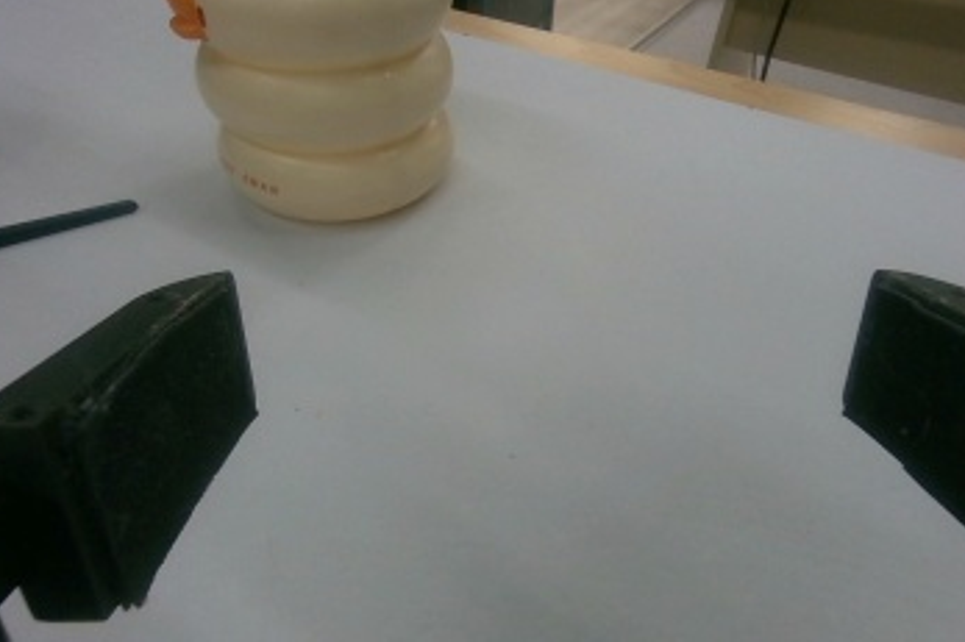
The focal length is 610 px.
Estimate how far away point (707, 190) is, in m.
0.29
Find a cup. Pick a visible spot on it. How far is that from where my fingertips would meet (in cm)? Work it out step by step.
Where the fingertips would meet: pixel (553, 343), depth ≈ 11.2 cm
Cup: pixel (326, 101), depth ≈ 21.7 cm
Forward = object depth − fingertip depth = 21.7 − 11.2 = 10.5 cm
Right of the fingertips ≈ -7.3 cm
Down from the fingertips ≈ -8.1 cm
Straight-line distance = √(forward² + right² + down²) = √(10.5² + (-7.3)² + (-8.1)²) = 15.1 cm
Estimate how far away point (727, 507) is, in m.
0.17
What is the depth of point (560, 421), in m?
0.19
